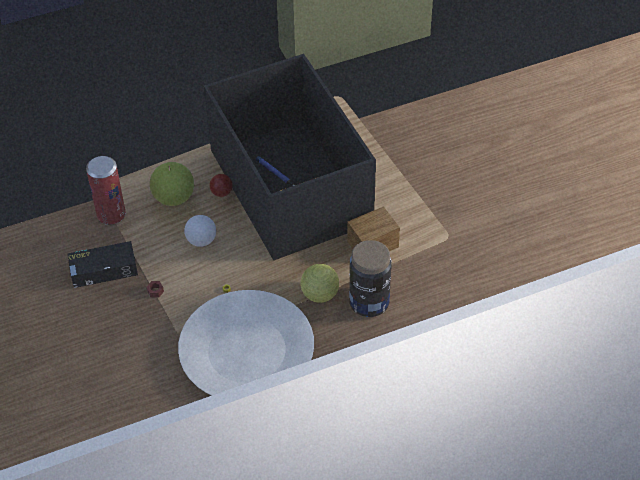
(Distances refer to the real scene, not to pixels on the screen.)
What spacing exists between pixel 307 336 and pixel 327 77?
1.584 meters

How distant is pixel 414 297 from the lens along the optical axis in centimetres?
216.4

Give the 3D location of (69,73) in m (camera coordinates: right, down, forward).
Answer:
(-0.717, -0.477, 3.567)

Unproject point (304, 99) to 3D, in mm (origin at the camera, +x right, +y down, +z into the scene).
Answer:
(-30, -269, 2388)

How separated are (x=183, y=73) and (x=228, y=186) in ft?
4.410

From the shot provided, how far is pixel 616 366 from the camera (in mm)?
2068

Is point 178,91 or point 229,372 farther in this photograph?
point 178,91

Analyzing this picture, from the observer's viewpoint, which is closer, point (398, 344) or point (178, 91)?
point (398, 344)

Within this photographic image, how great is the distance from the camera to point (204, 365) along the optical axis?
2.068m

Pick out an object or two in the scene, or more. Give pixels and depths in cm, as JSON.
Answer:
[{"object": "ball", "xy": [319, 283], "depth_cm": 211.0}, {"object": "box", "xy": [102, 264], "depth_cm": 217.3}]

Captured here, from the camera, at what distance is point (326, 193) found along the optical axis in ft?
7.043

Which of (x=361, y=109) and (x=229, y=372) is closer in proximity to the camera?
(x=229, y=372)

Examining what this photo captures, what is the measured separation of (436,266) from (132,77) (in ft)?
5.314

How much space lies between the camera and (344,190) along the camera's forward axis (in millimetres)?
2163

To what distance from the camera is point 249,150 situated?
2.388m

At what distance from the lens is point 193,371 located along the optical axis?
205.0cm

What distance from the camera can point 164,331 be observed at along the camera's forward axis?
2.124 meters

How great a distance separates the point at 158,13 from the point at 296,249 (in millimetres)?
1717
